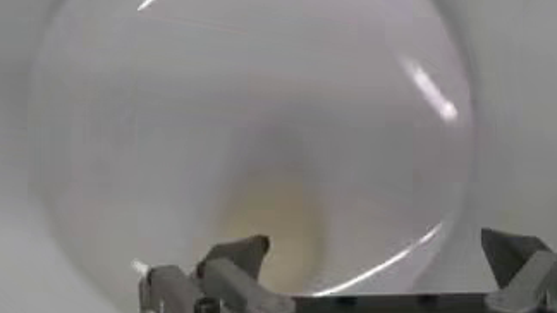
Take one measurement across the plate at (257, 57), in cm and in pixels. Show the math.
Real size ≈ 31.1 cm
Edges: (33, 119), (470, 88)
Apparent size = √((470 − 33)² + (119 − 88)²) = 438 px
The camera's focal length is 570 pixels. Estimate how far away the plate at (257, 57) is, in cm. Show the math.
Depth = focal length × real size ÷ apparent size = 570 × 31.1 ÷ 438 = 40.5 cm
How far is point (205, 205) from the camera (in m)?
0.412
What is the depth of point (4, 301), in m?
0.390
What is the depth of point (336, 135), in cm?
43.2
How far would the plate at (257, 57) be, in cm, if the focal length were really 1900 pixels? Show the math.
Depth = focal length × real size ÷ apparent size = 1900 × 31.1 ÷ 438 = 134.9 cm
